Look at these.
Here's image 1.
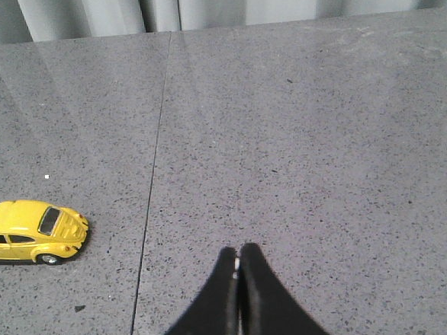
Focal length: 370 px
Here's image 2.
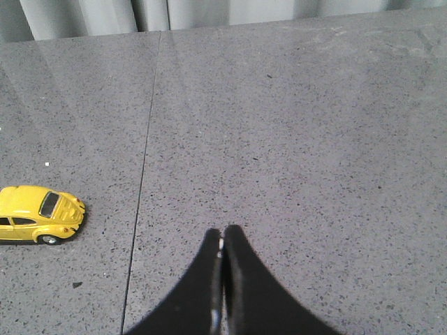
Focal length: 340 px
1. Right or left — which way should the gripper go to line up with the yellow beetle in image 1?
Left
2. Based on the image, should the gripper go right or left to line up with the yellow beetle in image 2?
Left
